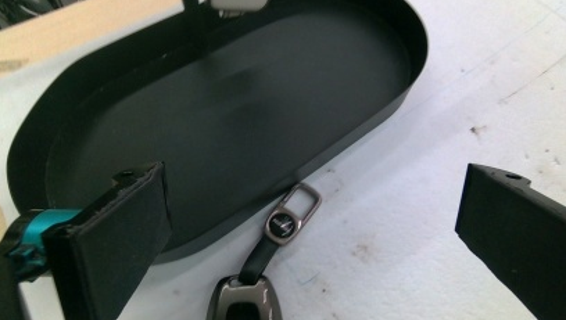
Taking depth into account, the point at (139, 39) and the point at (443, 310) are 26.9 centimetres apart.
Taking depth into account, the point at (271, 171) and the point at (419, 284) are 11.4 centimetres apart.
Taking depth into account, the point at (404, 209) and the point at (311, 110) are 9.5 centimetres apart.
Between the point at (311, 110) and the point at (443, 310), the lens is nearest to the point at (443, 310).
Depth comparison of the point at (271, 171) and the point at (244, 272): the farther is the point at (271, 171).
The point at (139, 39) appears at a camera distance of 22.1 centimetres.
